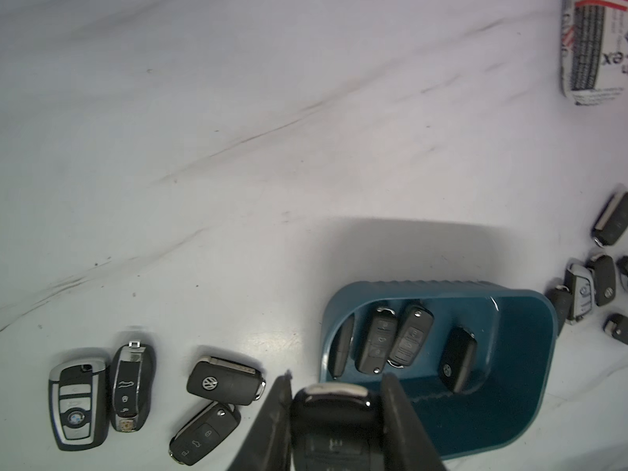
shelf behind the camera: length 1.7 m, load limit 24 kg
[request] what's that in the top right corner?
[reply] It's a white packet with red and black printing, partly cut off by the frame.
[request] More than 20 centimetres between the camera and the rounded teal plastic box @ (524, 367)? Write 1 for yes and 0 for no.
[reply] 1
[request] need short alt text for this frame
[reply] Wrist-cam view of car keys and a teal bin
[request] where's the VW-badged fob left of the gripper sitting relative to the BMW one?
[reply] It's to the right of the BMW fob, with another black flip key between them.
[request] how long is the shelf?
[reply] 1.7 m
